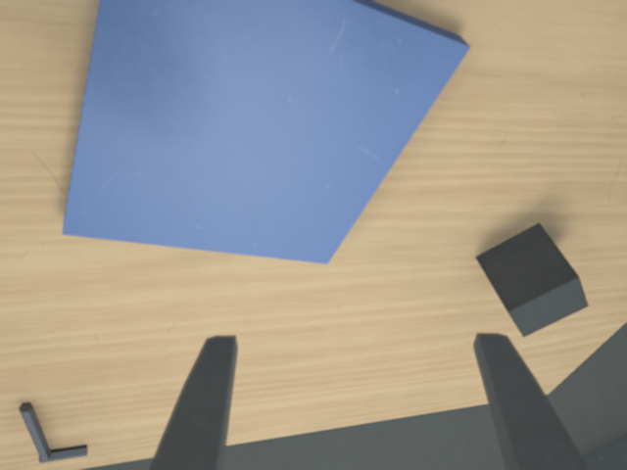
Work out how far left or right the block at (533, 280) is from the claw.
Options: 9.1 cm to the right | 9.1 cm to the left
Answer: 9.1 cm to the right
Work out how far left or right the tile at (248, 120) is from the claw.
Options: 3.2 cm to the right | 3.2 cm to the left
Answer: 3.2 cm to the left
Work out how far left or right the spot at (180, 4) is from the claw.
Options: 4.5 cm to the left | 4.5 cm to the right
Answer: 4.5 cm to the left
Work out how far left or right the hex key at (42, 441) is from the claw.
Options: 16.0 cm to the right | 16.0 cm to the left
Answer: 16.0 cm to the left
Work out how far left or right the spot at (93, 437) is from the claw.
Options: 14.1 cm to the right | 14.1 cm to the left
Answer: 14.1 cm to the left
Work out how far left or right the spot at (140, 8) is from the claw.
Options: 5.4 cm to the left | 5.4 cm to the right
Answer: 5.4 cm to the left
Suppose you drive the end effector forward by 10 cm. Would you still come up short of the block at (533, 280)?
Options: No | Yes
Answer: No
